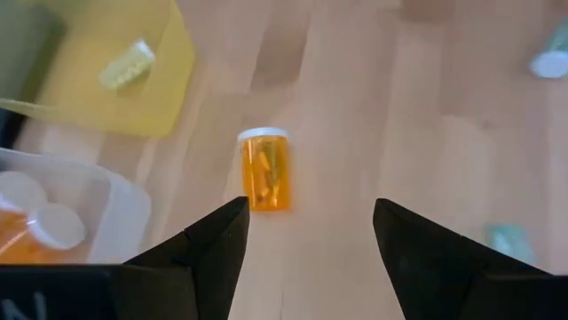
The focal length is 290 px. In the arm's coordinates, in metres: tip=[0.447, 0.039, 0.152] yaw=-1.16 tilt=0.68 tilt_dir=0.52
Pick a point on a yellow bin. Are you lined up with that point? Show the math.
Yellow bin: pixel (66, 36)
Spot straight below the gripper: (314, 239)
Error right in the image ≈ -0.279 m
Error up in the image ≈ 0.228 m
Image right, in the arm's axes = (cos(yaw), sin(yaw)) = (cos(-1.16), sin(-1.16)) = (0.399, -0.917)
Image up, in the arm's axes = (-sin(yaw), cos(yaw)) = (0.917, 0.399)
Move = error right × image right + error up × image up = -0.279 × (0.399, -0.917) + 0.228 × (0.917, 0.399) = (0.098, 0.347) m
Goal = tip + move = (0.447, 0.039) + (0.098, 0.347) = (0.545, 0.386) m
Distance to move = √(0.098² + 0.347²) = 0.361 m
Lined up (within 0.02 m)? 0.361 ≥ 0.02, so no
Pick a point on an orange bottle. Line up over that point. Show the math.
Orange bottle: pixel (263, 141)
Spot straight below the gripper: (314, 239)
Error right in the image ≈ -0.040 m
Error up in the image ≈ 0.076 m
Image right, in the arm's axes = (cos(yaw), sin(yaw)) = (cos(-1.16), sin(-1.16)) = (0.399, -0.917)
Image up, in the arm's axes = (-sin(yaw), cos(yaw)) = (0.917, 0.399)
Move = error right × image right + error up × image up = -0.040 × (0.399, -0.917) + 0.076 × (0.917, 0.399) = (0.054, 0.067) m
Goal = tip + move = (0.447, 0.039) + (0.054, 0.067) = (0.501, 0.106) m
Distance to move = √(0.054² + 0.067²) = 0.086 m
Lined up to begin with (within 0.02 m)? 0.086 ≥ 0.02, so no
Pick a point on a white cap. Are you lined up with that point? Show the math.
White cap: pixel (56, 226)
Spot straight below the gripper: (314, 239)
Error right in the image ≈ -0.229 m
Error up in the image ≈ 0.011 m
Image right, in the arm's axes = (cos(yaw), sin(yaw)) = (cos(-1.16), sin(-1.16)) = (0.399, -0.917)
Image up, in the arm's axes = (-sin(yaw), cos(yaw)) = (0.917, 0.399)
Move = error right × image right + error up × image up = -0.229 × (0.399, -0.917) + 0.011 × (0.917, 0.399) = (-0.081, 0.214) m
Goal = tip + move = (0.447, 0.039) + (-0.081, 0.214) = (0.366, 0.253) m
Distance to move = √((-0.081)² + 0.214²) = 0.229 m
Lined up (within 0.02 m)? 0.229 ≥ 0.02, so no
